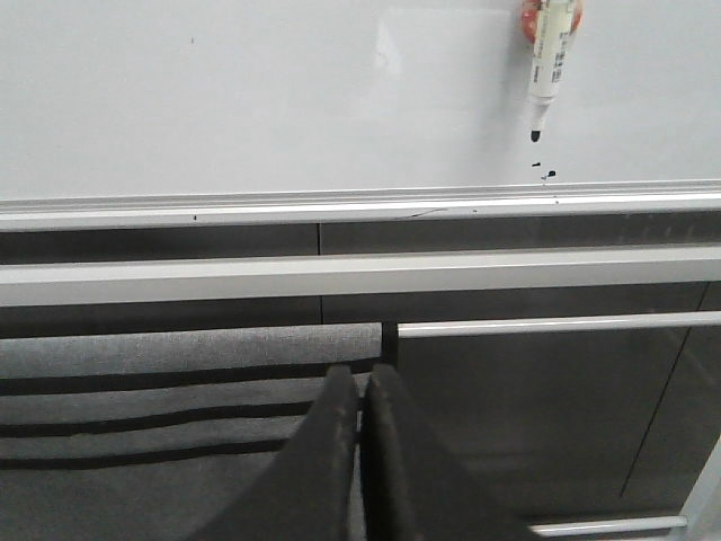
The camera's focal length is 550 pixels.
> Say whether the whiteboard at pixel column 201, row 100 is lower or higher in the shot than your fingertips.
Higher.
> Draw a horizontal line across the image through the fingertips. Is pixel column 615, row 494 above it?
No.
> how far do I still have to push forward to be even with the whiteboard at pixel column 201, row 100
~8.0 inches.
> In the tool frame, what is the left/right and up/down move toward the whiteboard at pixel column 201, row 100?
3.2 inches left and 1.6 inches up.
